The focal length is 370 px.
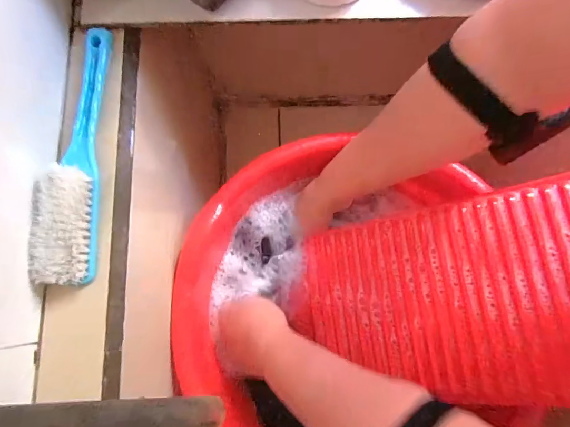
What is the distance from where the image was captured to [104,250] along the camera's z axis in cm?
30.6

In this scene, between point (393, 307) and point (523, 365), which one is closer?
point (523, 365)

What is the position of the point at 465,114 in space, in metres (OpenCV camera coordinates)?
(0.142, -0.077, 0.297)

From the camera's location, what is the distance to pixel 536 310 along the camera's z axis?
32.2cm

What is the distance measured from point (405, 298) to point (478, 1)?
29.1 centimetres

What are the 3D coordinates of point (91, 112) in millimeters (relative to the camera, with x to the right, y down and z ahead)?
(-170, -89, 325)

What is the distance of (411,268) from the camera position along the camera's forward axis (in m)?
0.387

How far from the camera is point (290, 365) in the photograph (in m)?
0.340

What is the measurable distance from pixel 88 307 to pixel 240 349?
0.519 ft

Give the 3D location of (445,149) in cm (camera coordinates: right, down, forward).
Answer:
(13.6, -5.4, 32.0)

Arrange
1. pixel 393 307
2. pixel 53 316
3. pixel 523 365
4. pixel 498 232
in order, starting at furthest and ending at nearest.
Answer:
1. pixel 393 307
2. pixel 498 232
3. pixel 523 365
4. pixel 53 316

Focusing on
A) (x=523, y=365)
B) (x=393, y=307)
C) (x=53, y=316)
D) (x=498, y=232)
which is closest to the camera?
(x=53, y=316)

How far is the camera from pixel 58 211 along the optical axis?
278mm

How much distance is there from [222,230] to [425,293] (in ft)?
0.754

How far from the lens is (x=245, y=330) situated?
38.6 centimetres

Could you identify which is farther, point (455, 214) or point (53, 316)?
point (455, 214)

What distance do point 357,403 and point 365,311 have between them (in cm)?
12.0

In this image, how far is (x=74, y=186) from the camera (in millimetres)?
282

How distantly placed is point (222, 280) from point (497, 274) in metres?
0.291

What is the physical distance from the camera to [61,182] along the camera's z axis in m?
0.279

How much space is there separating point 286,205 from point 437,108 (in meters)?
0.210

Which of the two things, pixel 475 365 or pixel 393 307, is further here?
pixel 393 307

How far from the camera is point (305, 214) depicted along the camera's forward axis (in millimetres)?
455
